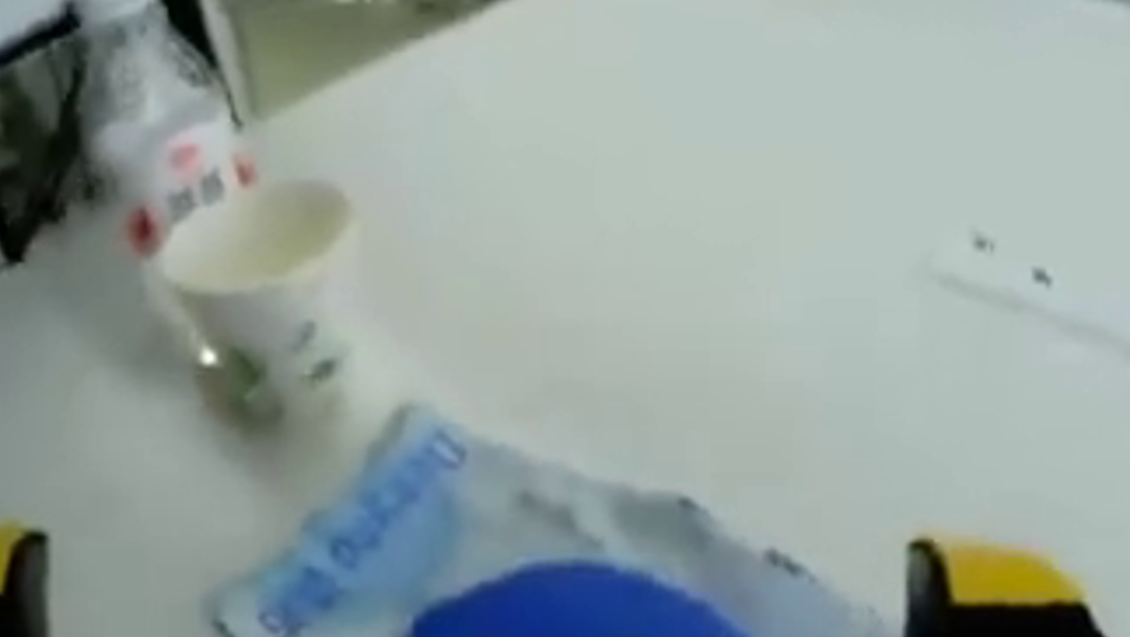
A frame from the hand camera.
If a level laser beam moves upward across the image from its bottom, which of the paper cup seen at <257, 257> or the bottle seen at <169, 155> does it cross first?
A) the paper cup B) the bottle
A

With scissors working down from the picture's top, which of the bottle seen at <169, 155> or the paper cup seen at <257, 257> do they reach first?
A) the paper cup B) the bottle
B

